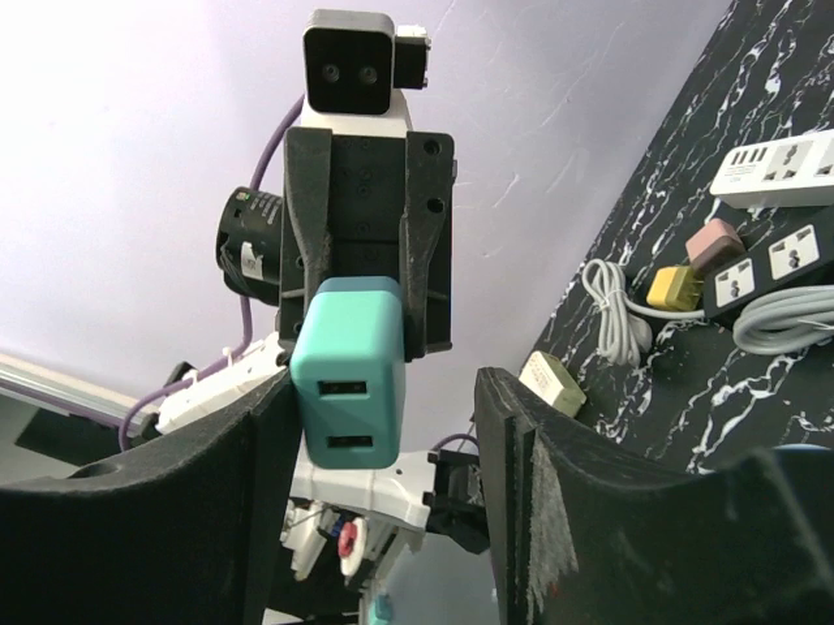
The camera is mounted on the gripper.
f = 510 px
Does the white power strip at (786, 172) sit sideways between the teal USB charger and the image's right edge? yes
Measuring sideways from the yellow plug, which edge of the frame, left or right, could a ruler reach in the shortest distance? right
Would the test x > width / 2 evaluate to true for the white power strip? yes
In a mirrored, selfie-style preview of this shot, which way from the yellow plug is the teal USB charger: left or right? right
